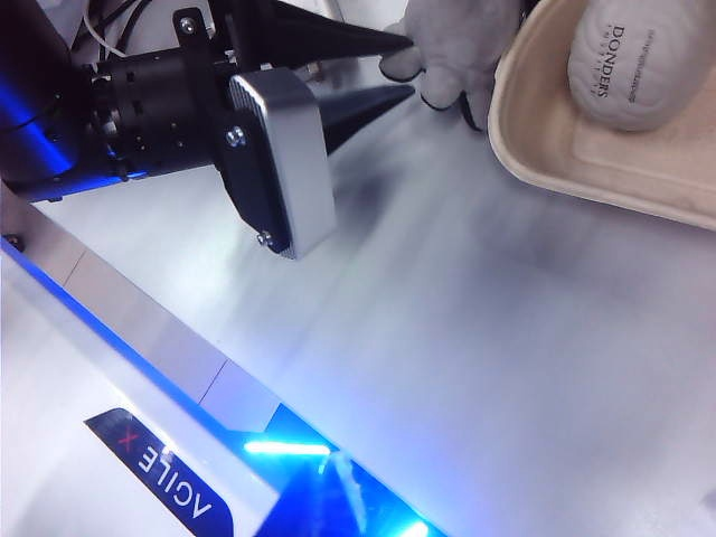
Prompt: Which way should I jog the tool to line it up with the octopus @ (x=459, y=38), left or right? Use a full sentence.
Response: Aligning the TCP with the octopus @ (x=459, y=38) requires a shift to the right.

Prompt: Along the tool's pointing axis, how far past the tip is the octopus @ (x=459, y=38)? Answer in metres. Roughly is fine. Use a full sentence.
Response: Along the tool axis, the octopus @ (x=459, y=38) sits beyond the tool tip by 0.21 m.

